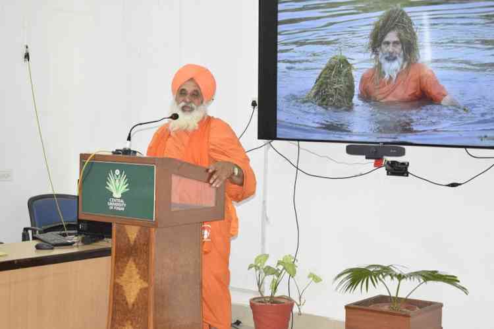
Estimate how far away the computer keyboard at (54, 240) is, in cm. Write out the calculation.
Edge pixels: (37, 233), (72, 245)
True size ≈ 19.4 cm
Size in the image = √((72 − 37)² + (245 − 233)²) = 37 px
Focal length ≈ 700 px
Depth = focal length × true size ÷ size in the image = 700 × 19.4 ÷ 37 = 367.0 cm
